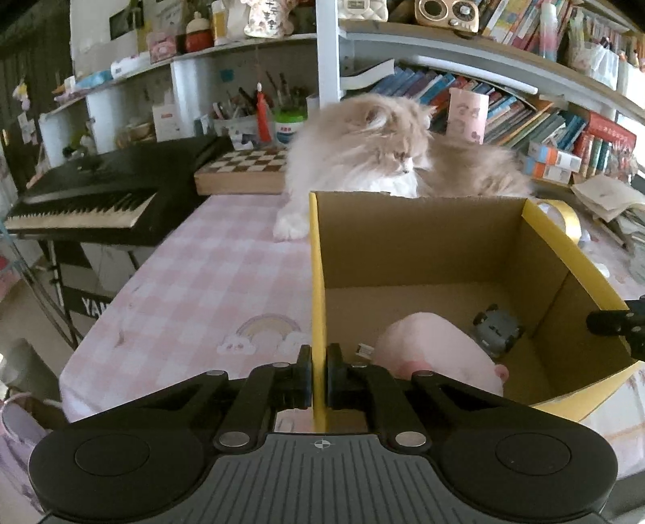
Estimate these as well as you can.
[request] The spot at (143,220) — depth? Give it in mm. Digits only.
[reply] 470
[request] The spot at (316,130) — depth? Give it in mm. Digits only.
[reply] 357
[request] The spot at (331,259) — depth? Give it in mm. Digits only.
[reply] 289
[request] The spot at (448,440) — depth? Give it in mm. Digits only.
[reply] 56
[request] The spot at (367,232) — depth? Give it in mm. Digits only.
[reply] 273
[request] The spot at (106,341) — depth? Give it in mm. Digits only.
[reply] 280
